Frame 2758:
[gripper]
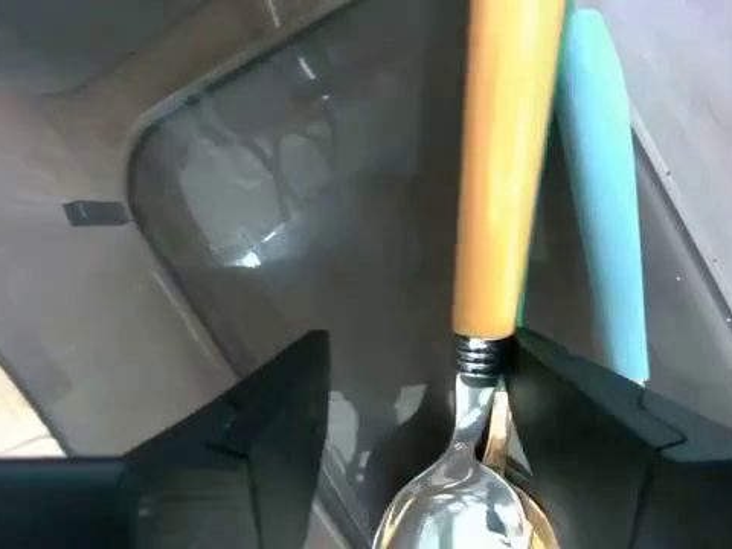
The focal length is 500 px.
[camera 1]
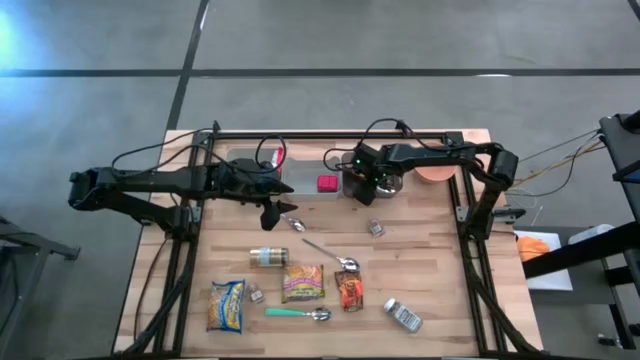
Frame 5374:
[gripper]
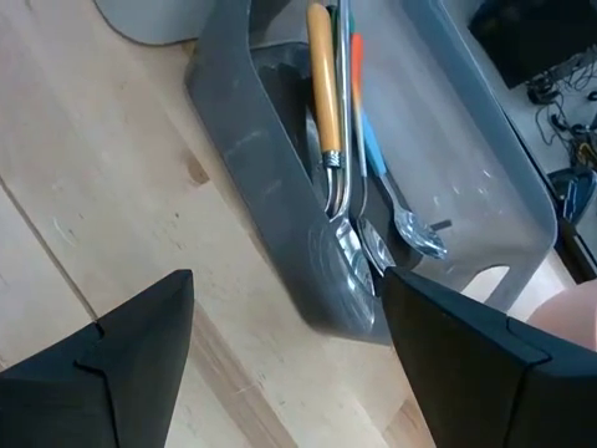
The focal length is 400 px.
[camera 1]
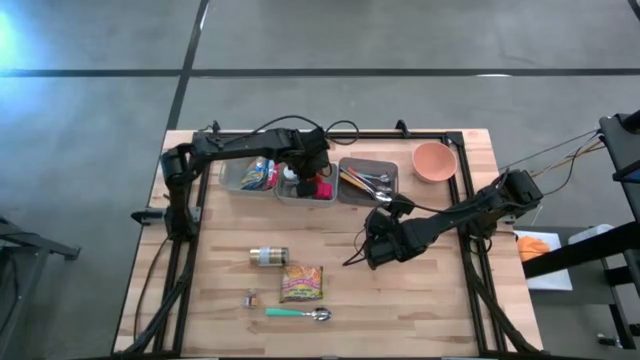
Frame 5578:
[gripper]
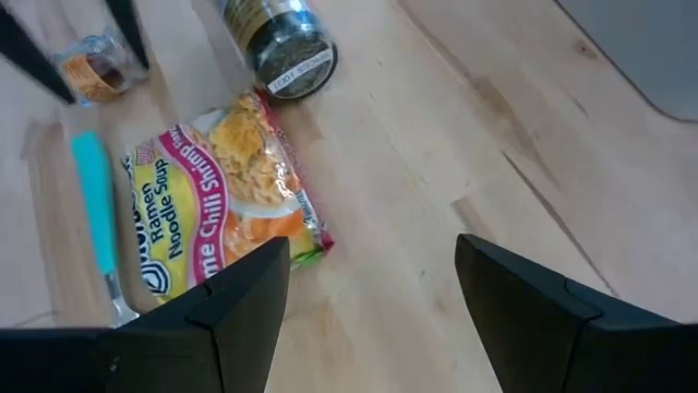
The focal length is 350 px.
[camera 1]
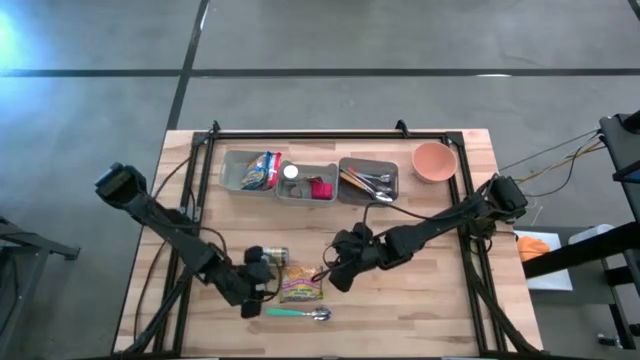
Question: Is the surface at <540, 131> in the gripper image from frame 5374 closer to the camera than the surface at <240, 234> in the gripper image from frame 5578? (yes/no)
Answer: No.

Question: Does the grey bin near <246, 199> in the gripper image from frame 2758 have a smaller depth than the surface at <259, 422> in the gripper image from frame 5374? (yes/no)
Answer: Yes.

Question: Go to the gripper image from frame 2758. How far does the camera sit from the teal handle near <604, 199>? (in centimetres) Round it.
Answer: Around 11 centimetres.

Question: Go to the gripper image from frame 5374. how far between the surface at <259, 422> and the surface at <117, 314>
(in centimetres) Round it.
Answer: Around 14 centimetres.

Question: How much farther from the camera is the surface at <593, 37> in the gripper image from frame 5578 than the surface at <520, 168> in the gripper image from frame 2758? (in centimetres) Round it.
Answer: 13 centimetres.

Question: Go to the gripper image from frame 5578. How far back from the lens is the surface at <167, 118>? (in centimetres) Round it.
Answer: Around 26 centimetres.

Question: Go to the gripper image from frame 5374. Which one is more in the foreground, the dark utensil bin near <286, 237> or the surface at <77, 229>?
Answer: The surface at <77, 229>.

